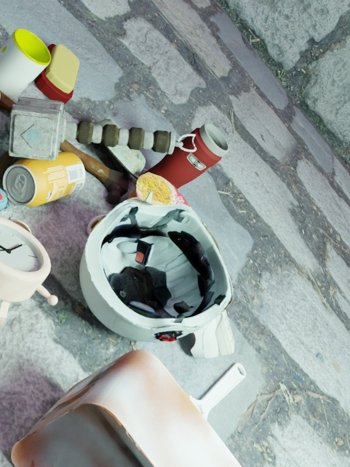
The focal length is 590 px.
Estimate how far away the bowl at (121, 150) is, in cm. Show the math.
Edges: (102, 120), (138, 176)
True size parallel to the image plane ≈ 13.9 cm
Size in the image = sqrt((138 - 102)^2 + (176 - 120)^2) = 67 px
Distance = focal length * true size / size in the image = 590 * 13.9 / 67 = 122.4 cm
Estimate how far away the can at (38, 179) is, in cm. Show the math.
Edges: (2, 187), (85, 172)
True size parallel to the image plane ≈ 14.4 cm
Size in the image = sqrt((85 - 2)^2 + (187 - 172)^2) = 84 px
Distance = focal length * true size / size in the image = 590 * 14.4 / 84 = 101.1 cm
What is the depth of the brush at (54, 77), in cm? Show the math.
Edges: (69, 49), (48, 98)
True size parallel to the image plane ≈ 11.5 cm
Size in the image = sqrt((69 - 48)^2 + (98 - 49)^2) = 53 px
Distance = focal length * true size / size in the image = 590 * 11.5 / 53 = 128.0 cm
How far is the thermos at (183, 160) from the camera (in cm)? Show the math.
Edges: (150, 172), (215, 126)
True size parallel to the image plane ≈ 17.4 cm
Size in the image = sqrt((215 - 150)^2 + (172 - 126)^2) = 80 px
Distance = focal length * true size / size in the image = 590 * 17.4 / 80 = 128.3 cm
